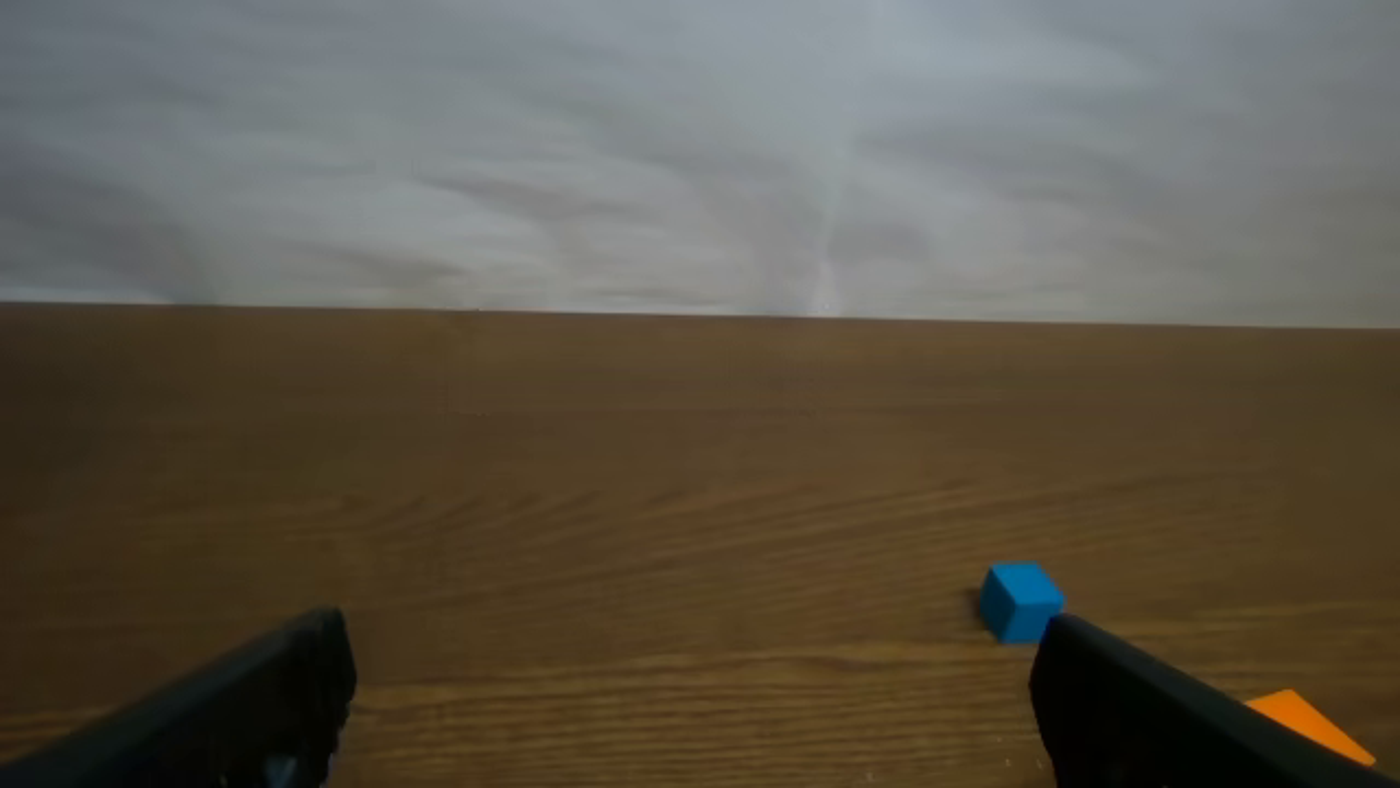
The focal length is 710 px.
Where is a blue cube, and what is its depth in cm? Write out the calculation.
Location: (1022, 600)
Edge pixels: (1022, 563), (1022, 642)
Size in pixels = 642 - 563 = 79 px
Actual size ~ 3.7 cm
Depth = focal length * actual size / size in pixels = 710 * 3.7 / 79 = 33.3 cm
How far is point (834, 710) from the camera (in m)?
0.299
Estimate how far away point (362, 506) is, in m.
0.383
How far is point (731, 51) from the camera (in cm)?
55.1
